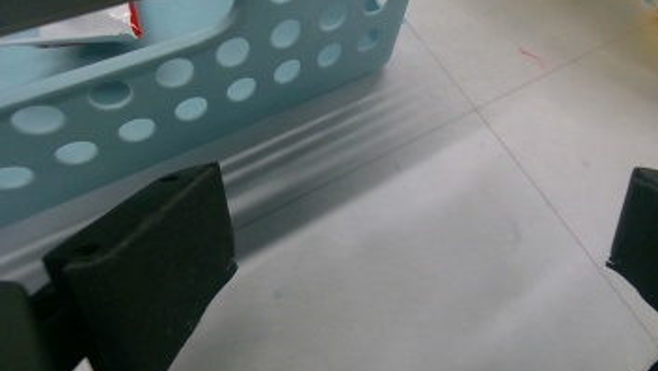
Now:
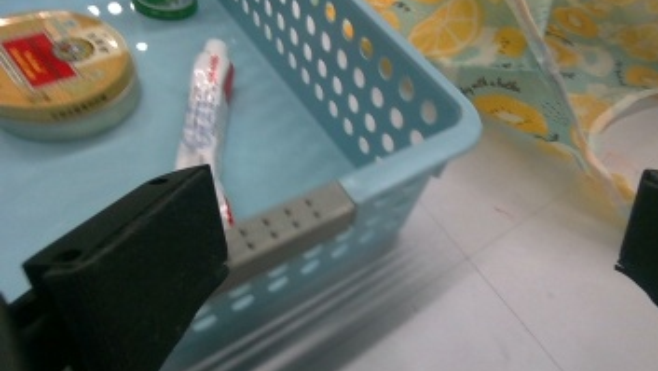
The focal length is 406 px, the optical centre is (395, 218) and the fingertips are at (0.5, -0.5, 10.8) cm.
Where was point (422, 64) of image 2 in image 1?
out of view
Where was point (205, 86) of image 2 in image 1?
out of view
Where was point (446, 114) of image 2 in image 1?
out of view
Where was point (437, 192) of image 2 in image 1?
[441, 25]
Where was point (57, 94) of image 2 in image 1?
out of view
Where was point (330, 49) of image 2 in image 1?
out of view
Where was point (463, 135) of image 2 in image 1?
out of view
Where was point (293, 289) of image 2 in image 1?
[226, 129]
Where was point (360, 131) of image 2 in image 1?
out of view
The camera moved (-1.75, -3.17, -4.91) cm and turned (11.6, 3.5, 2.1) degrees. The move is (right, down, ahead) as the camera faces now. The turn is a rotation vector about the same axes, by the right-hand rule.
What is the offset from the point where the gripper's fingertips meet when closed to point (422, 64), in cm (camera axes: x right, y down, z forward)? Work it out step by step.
Match in image 1: out of view, so can't triangulate
Depth ≈ 15.9 cm
Right of the camera = (x - centre x) * depth / focal length = (422 - 395) * 15.9 / 406 = 1.1 cm
Down from the camera = (y - centre y) * depth / focal length = (64 - 218) * 15.9 / 406 = -6.0 cm
Offset = (right, down, depth) - fingertips = (1.1, -6.0, 15.9) - (0.5, -0.5, 10.8) = (0.6, -5.5, 5.1) cm
Is that point where the fingertips would close? no
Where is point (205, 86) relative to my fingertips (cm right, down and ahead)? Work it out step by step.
Match in image 1: out of view, so can't triangulate
Depth ≈ 20.8 cm
Right of the camera = (x - centre x) * depth / focal length = (205 - 395) * 20.8 / 406 = -9.7 cm
Down from the camera = (y - centre y) * depth / focal length = (86 - 218) * 20.8 / 406 = -6.8 cm
Offset = (right, down, depth) - fingertips = (-9.7, -6.8, 20.8) - (0.5, -0.5, 10.8) = (-10.2, -6.3, 10.0) cm
Is that point where the fingertips would close? no
